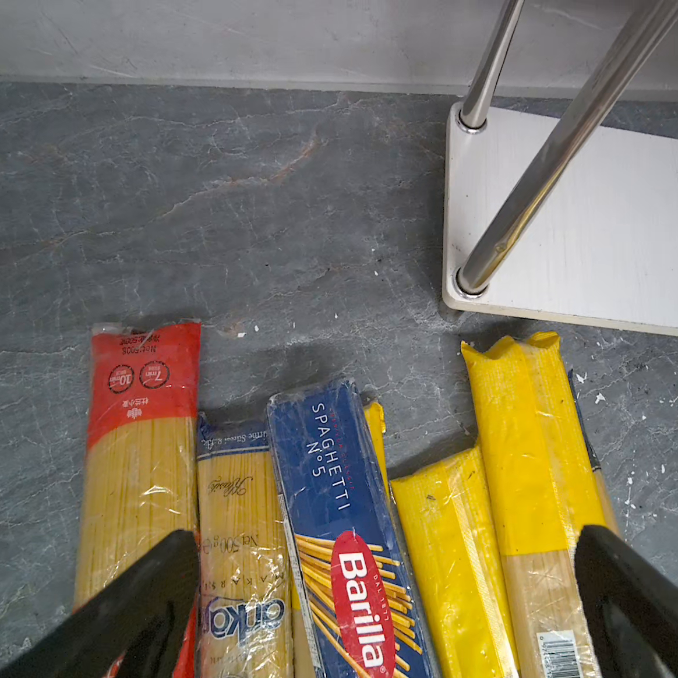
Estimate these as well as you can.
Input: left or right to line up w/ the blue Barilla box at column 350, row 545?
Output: Left.
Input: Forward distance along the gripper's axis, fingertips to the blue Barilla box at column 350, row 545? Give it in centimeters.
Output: About 10.8 cm.
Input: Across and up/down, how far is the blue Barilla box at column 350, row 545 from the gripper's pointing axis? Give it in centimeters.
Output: Left 2.3 cm, down 14.2 cm.
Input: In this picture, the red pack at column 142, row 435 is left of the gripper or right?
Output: Left.
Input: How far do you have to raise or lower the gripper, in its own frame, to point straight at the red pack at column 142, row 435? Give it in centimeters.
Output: Down 10.5 cm.
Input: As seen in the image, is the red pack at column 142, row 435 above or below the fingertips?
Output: Above.
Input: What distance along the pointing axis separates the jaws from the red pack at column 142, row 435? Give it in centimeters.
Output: About 16.6 cm.
